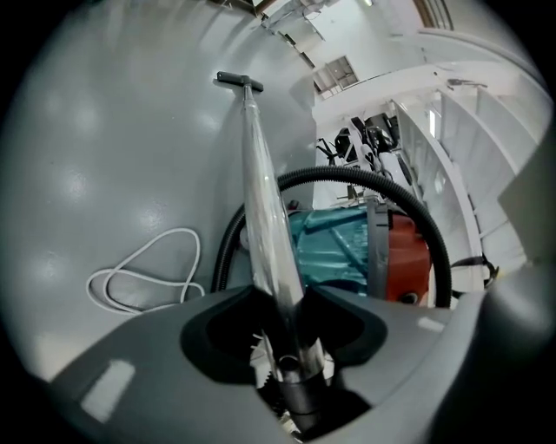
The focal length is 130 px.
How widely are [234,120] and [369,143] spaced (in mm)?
891

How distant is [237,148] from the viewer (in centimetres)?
40.0

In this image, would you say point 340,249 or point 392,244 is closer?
point 392,244

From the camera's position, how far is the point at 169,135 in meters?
0.247

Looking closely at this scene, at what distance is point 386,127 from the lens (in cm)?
102.2

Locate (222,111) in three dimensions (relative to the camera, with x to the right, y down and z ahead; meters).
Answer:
(-0.210, -0.402, 0.369)

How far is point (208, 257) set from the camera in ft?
0.982

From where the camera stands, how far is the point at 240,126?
418 millimetres

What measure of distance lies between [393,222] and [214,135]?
0.527 meters

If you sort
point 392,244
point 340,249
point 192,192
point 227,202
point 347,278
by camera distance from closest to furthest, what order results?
point 392,244
point 347,278
point 340,249
point 192,192
point 227,202

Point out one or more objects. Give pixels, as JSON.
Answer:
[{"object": "white cable", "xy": [143, 277]}, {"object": "shiny metal wand", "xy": [261, 182]}, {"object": "dark floor nozzle", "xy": [239, 81]}]

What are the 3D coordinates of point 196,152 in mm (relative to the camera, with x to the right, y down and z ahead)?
(-233, -194, 302)

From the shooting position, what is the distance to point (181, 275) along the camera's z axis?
0.807 feet

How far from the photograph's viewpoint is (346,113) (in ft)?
2.717

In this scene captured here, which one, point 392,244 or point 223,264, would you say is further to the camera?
point 223,264

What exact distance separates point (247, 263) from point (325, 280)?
23.3cm

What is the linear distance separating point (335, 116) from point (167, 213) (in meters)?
1.310

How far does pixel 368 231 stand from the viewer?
194mm
